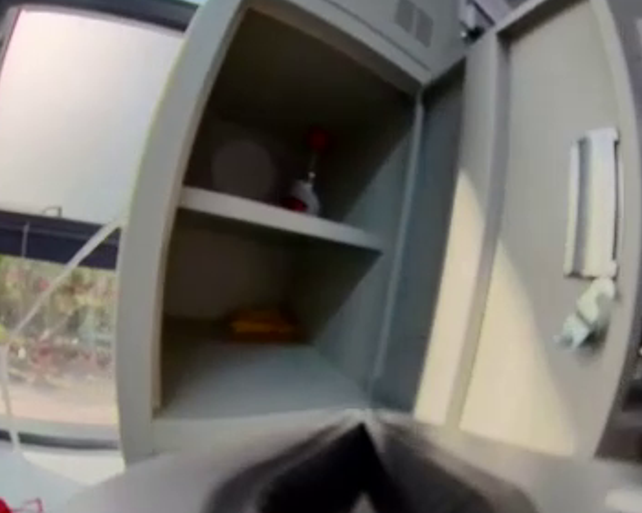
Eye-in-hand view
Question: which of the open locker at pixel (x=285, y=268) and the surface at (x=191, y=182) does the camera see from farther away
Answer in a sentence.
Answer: Of the pair the open locker at pixel (x=285, y=268) and the surface at (x=191, y=182), the one farther out is the open locker at pixel (x=285, y=268).

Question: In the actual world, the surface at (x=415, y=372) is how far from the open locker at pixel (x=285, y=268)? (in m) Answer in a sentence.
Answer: The surface at (x=415, y=372) and the open locker at pixel (x=285, y=268) are 0.412 meters apart.

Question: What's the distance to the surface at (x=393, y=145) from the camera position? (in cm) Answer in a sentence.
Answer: From where the picture was taken, the surface at (x=393, y=145) is about 38.8 centimeters away.

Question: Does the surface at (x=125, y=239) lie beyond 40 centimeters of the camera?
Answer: no

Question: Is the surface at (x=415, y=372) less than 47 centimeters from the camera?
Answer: yes

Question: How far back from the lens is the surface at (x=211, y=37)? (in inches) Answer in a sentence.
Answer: The z-distance from the camera to the surface at (x=211, y=37) is 8.2 inches.

